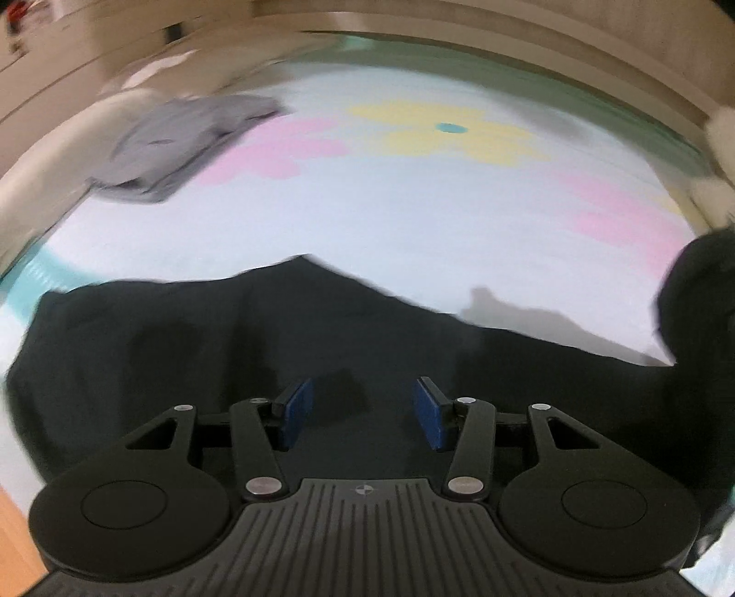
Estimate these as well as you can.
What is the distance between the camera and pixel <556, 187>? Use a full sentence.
Pixel <556, 187> sits 41.7 cm from the camera.
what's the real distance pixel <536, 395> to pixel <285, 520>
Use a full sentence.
Measured point to point, pixel <536, 395> and pixel <285, 520> are 21.1 cm apart.
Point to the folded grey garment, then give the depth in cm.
<179, 147>, 39.7 cm
